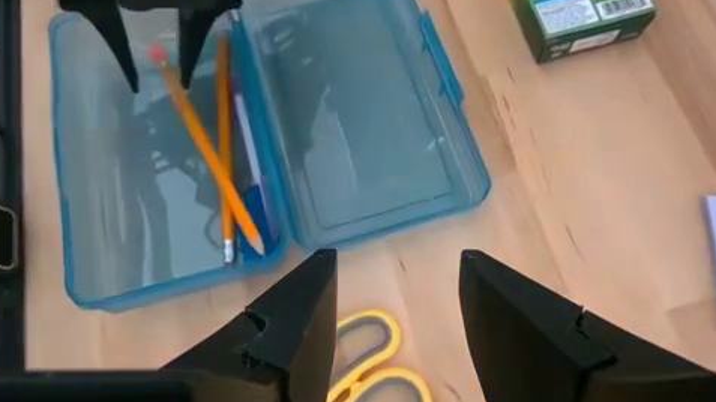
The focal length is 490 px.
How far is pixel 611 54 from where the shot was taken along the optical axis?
32.2cm

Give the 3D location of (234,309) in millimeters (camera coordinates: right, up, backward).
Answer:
(-76, -67, -301)

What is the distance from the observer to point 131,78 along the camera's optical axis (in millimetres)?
316

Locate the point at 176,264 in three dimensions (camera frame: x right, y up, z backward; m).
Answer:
(-0.117, -0.041, -0.315)

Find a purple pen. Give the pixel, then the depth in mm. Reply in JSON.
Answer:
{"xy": [251, 156], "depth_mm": 331}

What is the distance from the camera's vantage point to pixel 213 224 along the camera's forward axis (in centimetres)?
32.0

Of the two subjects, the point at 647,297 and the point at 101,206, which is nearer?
the point at 647,297

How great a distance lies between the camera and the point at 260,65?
352 millimetres

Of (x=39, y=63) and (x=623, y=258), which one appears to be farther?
(x=39, y=63)

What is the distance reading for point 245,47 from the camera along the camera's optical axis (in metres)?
0.353

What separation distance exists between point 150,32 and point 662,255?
389mm

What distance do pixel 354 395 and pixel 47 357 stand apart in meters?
0.198

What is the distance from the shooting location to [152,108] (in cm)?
35.4

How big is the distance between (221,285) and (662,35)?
1.101 ft

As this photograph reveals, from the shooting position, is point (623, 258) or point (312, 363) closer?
point (312, 363)

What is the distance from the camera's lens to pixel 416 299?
29.0 cm

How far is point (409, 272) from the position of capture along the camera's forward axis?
0.968ft

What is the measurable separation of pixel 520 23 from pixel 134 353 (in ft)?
1.099
